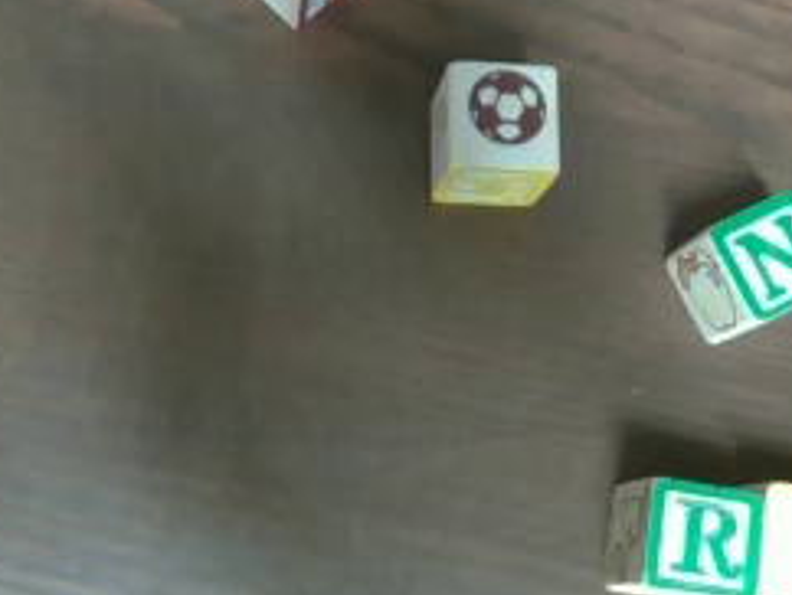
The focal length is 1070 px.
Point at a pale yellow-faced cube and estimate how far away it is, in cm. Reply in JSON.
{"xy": [495, 99], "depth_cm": 28.3}
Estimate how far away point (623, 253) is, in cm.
31.1
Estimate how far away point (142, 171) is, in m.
0.303
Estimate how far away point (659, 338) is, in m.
0.307
